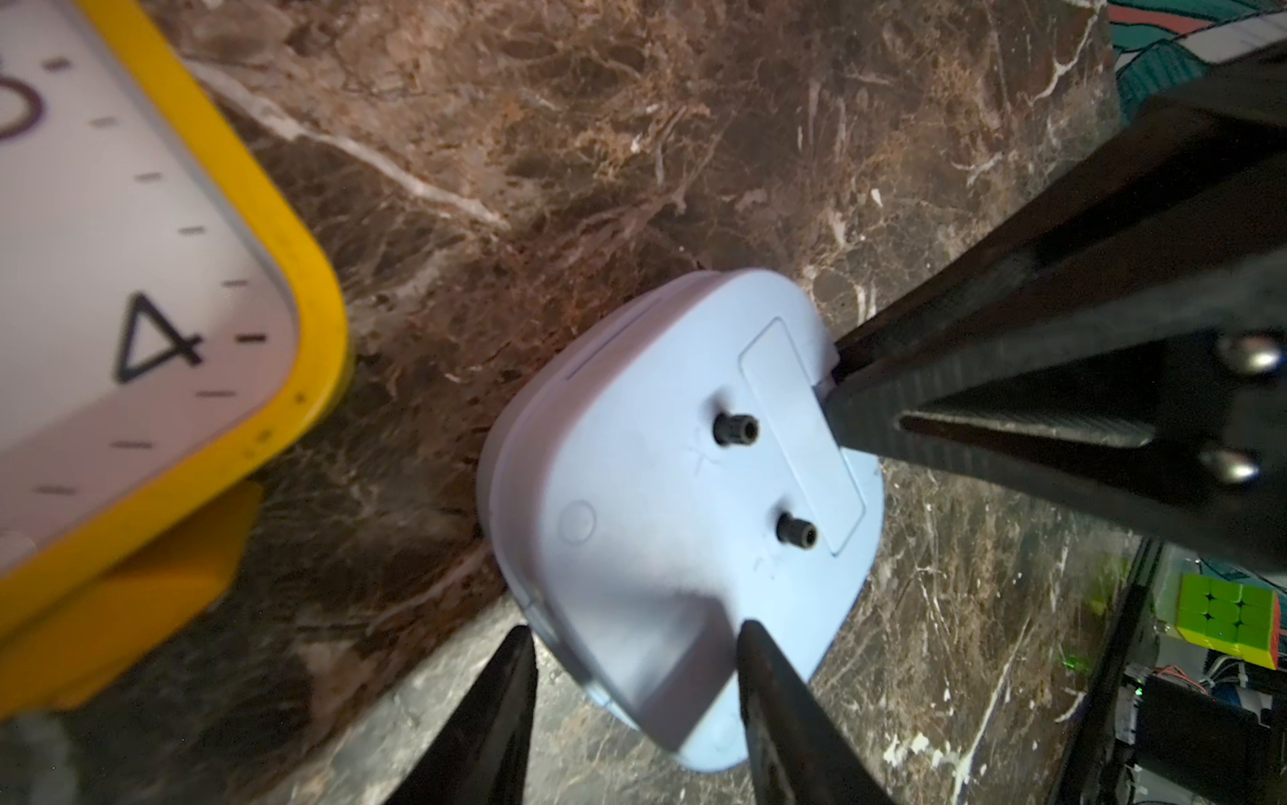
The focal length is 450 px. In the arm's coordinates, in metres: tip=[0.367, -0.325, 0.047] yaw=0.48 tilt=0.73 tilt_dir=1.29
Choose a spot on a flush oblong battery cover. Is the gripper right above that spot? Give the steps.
Flush oblong battery cover: at (802, 432)
Where the gripper would land: (632, 646)
Offset right in the picture ≈ 0.041 m
Offset up in the picture ≈ 0.042 m
Picture right, in the arm's axes = (cos(yaw), sin(yaw)) = (cos(0.48), sin(0.48)) = (0.887, 0.462)
Picture up, in the arm's axes = (-sin(yaw), cos(yaw)) = (-0.462, 0.887)
Move = offset right × picture right + offset up × picture up = 0.041 × (0.887, 0.462) + 0.042 × (-0.462, 0.887) = (0.017, 0.056) m
Target = tip + move = (0.367, -0.325) + (0.017, 0.056) = (0.384, -0.269) m
Distance to move = √(0.017² + 0.056²) = 0.059 m
Lined up (within 0.02 m)? 0.059 ≥ 0.02, so no
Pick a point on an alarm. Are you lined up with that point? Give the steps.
Alarm: at (669, 501)
Where the gripper would land: (632, 646)
Offset right in the picture ≈ 0.002 m
Offset up in the picture ≈ 0.030 m
Picture right, in the arm's axes = (cos(yaw), sin(yaw)) = (cos(0.48), sin(0.48)) = (0.887, 0.462)
Picture up, in the arm's axes = (-sin(yaw), cos(yaw)) = (-0.462, 0.887)
Move = offset right × picture right + offset up × picture up = 0.002 × (0.887, 0.462) + 0.030 × (-0.462, 0.887) = (-0.012, 0.028) m
Target = tip + move = (0.367, -0.325) + (-0.012, 0.028) = (0.355, -0.297) m
Distance to move = √((-0.012)² + 0.028²) = 0.030 m
Lined up (within 0.02 m)? 0.030 ≥ 0.02, so no
